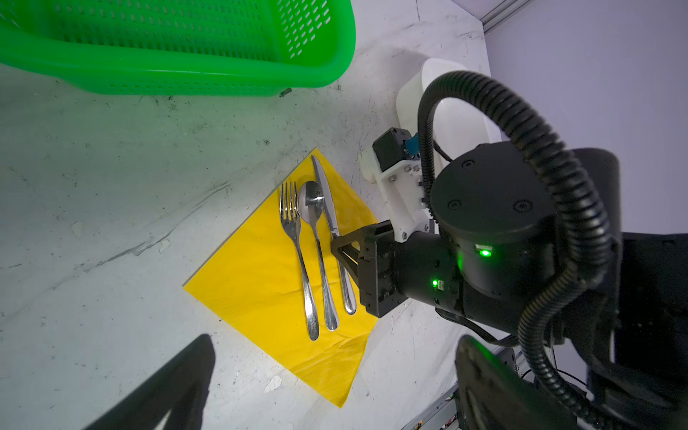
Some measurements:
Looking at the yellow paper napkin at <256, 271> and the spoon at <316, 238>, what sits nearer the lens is the yellow paper napkin.
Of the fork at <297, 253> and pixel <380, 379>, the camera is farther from pixel <380, 379>.
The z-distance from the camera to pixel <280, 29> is two hundred seventy-nine millimetres.
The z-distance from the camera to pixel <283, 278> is two hundred sixty millimetres.
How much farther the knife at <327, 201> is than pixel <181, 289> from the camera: seventy-five millimetres.
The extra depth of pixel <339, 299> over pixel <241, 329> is sixty-one millimetres.
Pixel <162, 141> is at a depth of two hundred eighteen millimetres.
